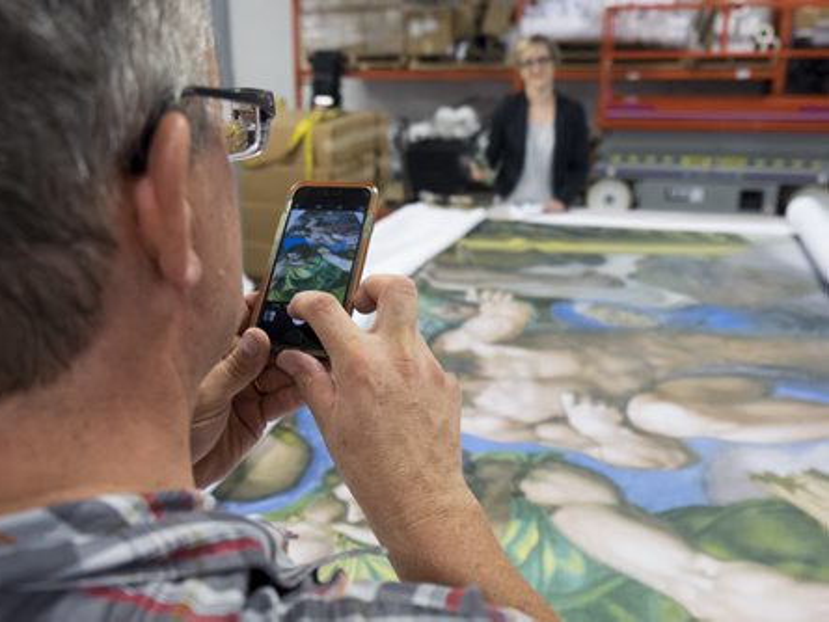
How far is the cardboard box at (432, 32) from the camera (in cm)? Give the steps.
Opposite edges: (404, 32), (453, 32)
Actual size ≈ 22.6 cm
Size in pixels = 453 − 404 = 49 px
Focal length ≈ 850 px
Depth = focal length × actual size ÷ size in pixels = 850 × 22.6 ÷ 49 = 392.0 cm
